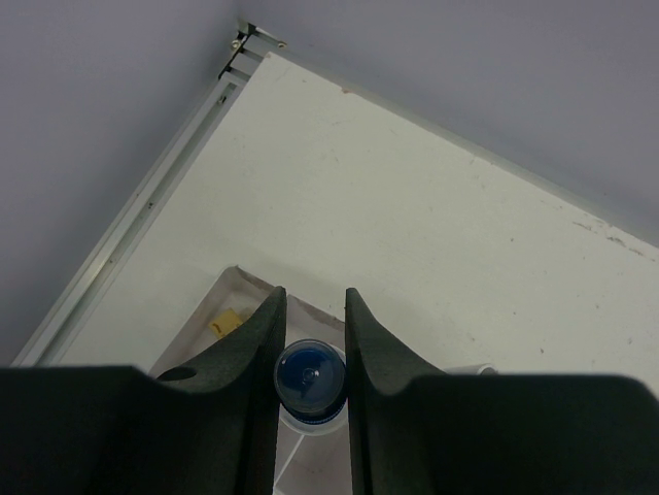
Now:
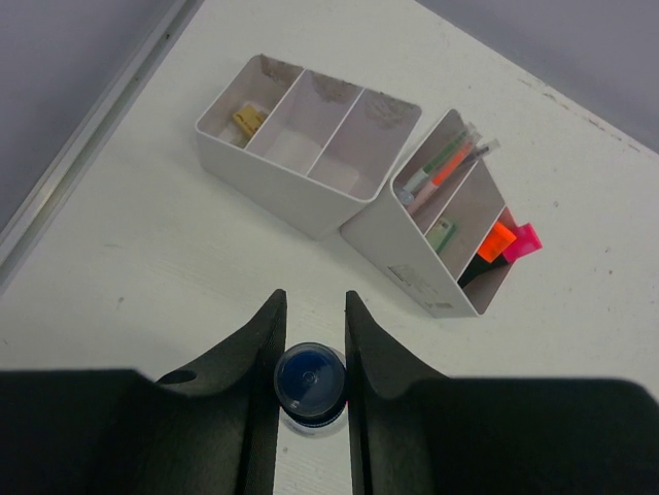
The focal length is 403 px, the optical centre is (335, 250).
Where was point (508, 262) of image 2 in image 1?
out of view
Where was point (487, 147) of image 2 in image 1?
hidden
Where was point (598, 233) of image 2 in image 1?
out of view
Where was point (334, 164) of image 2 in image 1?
hidden
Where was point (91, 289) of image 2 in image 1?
out of view
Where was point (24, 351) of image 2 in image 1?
out of view
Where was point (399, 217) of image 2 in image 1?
out of view
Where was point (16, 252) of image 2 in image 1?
out of view
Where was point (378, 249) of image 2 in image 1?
out of view
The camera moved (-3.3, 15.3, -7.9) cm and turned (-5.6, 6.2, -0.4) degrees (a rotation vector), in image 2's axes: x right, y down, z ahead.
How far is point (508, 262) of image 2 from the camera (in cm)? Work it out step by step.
Match in image 1: out of view, so can't triangulate
Depth by eye ≈ 37.4 cm
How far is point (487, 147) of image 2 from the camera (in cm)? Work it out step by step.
Match in image 1: hidden, so can't triangulate
Depth by eye ≈ 32.4 cm
